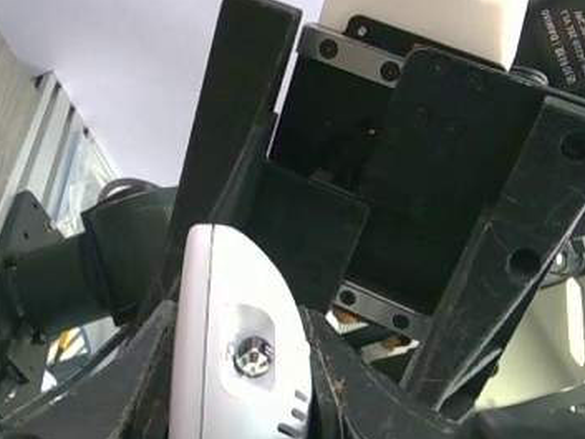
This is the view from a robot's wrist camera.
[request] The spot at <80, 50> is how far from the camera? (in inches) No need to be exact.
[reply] 26 inches
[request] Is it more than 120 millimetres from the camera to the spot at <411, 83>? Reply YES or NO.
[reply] YES
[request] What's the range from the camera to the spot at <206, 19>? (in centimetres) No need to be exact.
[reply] 66 centimetres
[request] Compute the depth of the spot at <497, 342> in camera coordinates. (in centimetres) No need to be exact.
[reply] 19 centimetres
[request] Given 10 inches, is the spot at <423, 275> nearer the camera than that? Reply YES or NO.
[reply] YES
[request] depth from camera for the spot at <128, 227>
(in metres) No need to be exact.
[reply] 0.40 metres
